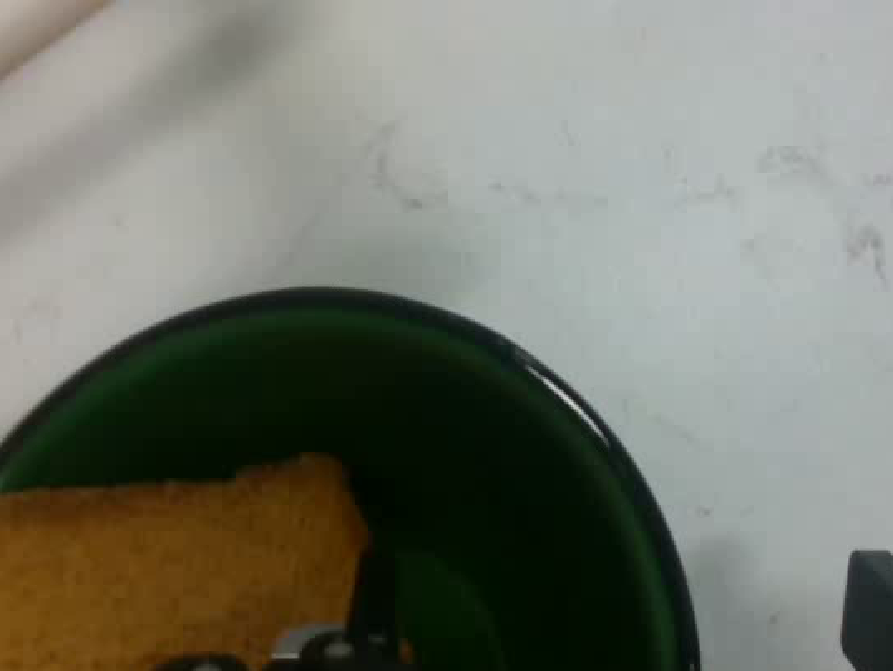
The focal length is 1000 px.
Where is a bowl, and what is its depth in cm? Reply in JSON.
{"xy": [541, 588], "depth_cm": 24.6}
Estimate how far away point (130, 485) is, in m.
0.22
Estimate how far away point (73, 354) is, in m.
0.28
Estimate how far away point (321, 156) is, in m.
0.29
